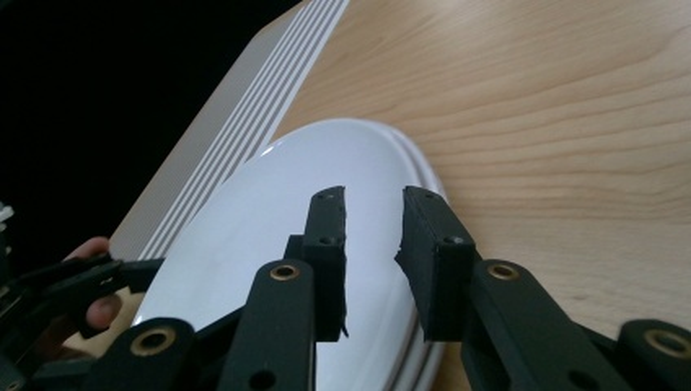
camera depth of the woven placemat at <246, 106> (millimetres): 446
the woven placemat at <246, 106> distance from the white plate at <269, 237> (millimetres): 277
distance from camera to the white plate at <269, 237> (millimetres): 218
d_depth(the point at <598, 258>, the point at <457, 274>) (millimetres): 34
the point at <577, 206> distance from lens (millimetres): 120
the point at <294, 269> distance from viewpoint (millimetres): 70
